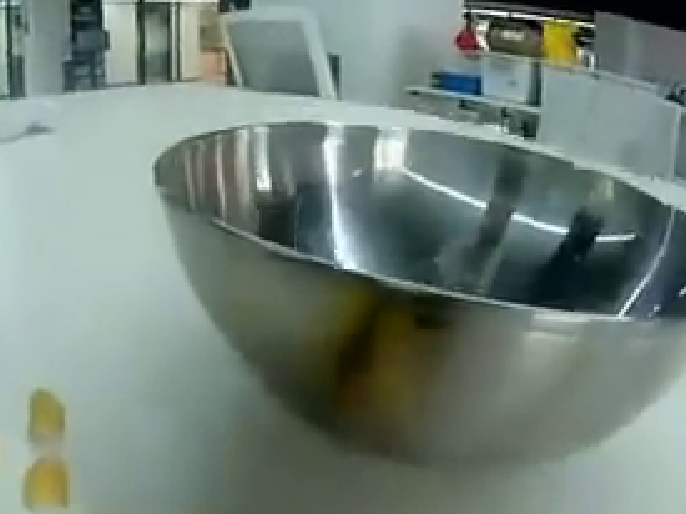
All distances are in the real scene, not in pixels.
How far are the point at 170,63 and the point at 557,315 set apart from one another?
675.4cm

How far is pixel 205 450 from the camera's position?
15.9cm

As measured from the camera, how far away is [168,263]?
29.6 centimetres

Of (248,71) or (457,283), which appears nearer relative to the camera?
(457,283)

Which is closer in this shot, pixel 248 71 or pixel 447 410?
pixel 447 410

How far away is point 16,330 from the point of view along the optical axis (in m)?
0.206

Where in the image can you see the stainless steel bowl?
(450, 290)

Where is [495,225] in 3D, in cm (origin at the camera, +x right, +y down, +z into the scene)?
(6.5, -1.3, 21.6)

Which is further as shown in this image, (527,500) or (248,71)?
(248,71)

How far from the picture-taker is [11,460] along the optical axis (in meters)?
0.135

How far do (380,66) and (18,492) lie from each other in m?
3.003

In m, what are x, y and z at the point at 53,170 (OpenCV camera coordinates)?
(-0.302, -0.098, 0.495)

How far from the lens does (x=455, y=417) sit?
10.4 centimetres

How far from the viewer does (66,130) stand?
29.86 inches

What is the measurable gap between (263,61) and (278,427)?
1.525 meters

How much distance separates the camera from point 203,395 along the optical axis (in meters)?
0.186

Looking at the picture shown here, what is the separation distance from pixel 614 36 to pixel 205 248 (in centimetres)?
835.7

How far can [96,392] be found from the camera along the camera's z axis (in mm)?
177
